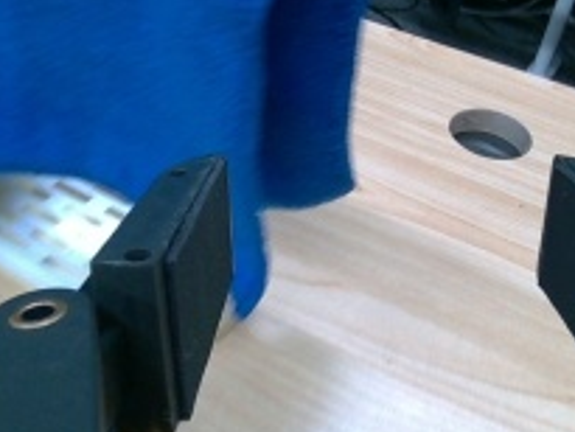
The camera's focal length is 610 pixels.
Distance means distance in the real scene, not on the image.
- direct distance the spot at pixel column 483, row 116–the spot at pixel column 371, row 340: 184 mm.
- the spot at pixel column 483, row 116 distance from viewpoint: 367 mm.
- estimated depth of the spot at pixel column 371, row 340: 250 mm.
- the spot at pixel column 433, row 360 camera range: 244 mm.
